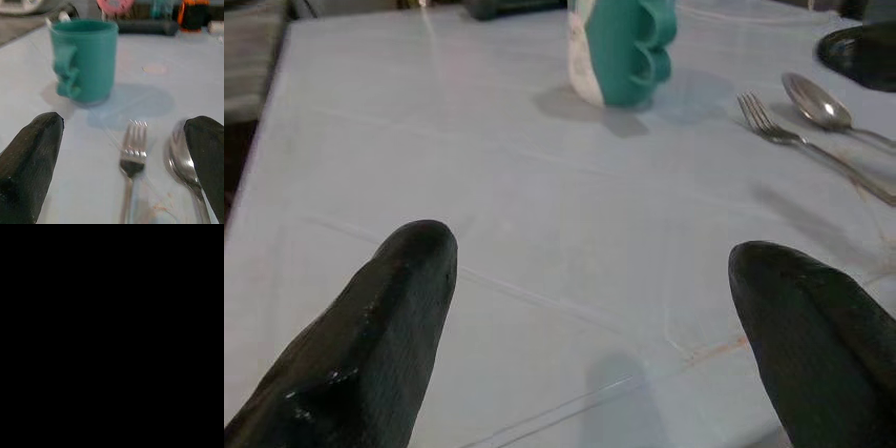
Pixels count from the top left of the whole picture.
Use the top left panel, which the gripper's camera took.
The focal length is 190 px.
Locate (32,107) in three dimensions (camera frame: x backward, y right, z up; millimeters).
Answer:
(-248, -106, 6)

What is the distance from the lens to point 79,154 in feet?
0.616

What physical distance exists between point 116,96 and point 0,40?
42.0 centimetres

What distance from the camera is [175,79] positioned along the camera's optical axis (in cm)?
32.5

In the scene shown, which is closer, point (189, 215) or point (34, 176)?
point (34, 176)

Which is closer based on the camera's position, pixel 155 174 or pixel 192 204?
pixel 192 204

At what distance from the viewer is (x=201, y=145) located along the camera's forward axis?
0.294ft

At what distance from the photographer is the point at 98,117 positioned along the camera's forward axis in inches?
9.26

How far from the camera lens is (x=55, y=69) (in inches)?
7.70

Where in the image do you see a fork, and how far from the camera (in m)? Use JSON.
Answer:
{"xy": [133, 149], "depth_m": 0.194}

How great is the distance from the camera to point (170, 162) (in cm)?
18.4

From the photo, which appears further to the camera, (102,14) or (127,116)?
(102,14)

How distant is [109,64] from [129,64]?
0.157 m

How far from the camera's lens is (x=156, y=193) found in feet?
0.521

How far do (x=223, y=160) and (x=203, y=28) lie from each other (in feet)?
2.107

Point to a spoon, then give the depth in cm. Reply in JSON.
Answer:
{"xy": [185, 161], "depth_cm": 17.6}

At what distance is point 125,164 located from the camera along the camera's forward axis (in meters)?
0.180

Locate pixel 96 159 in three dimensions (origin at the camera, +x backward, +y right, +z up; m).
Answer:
(-0.184, -0.015, -0.046)

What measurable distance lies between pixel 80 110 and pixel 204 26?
572 millimetres
